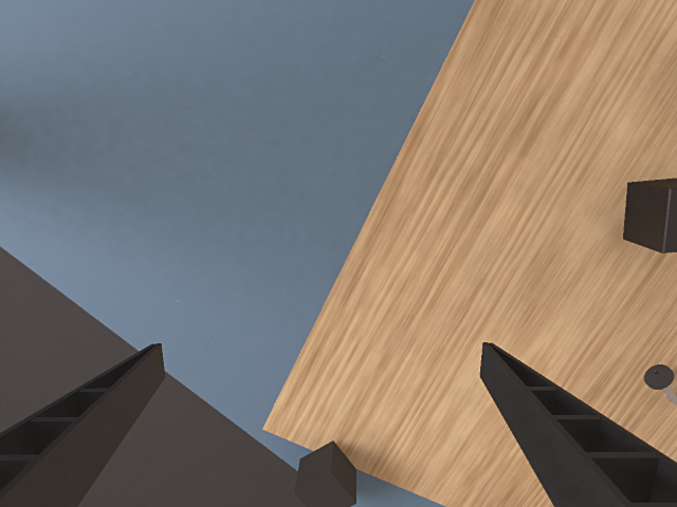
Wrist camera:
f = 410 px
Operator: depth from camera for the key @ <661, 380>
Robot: 35.1 cm
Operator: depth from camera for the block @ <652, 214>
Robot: 28.8 cm
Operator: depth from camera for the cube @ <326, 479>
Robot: 34.8 cm
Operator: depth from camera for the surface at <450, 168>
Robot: 31.5 cm
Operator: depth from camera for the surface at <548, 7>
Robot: 28.4 cm
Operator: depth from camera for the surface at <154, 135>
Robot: 31.8 cm
